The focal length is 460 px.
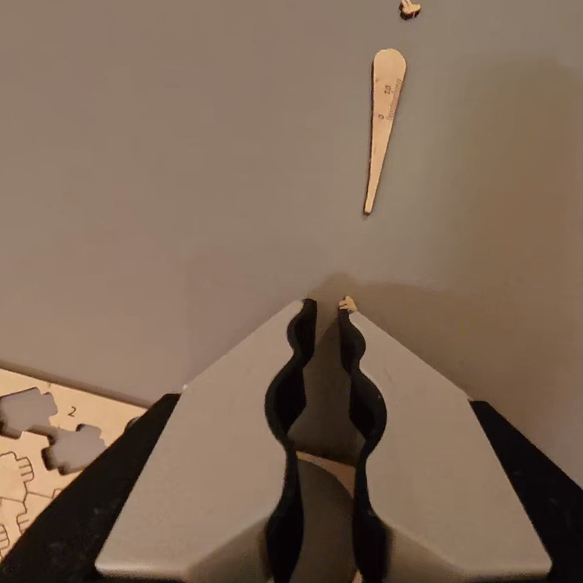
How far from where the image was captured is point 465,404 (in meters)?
0.089

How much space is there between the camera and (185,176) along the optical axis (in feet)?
0.527

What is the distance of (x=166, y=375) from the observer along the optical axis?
0.146 meters

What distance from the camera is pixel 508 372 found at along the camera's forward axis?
15.5cm

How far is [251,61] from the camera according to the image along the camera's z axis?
0.171 meters

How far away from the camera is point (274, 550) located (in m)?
0.066
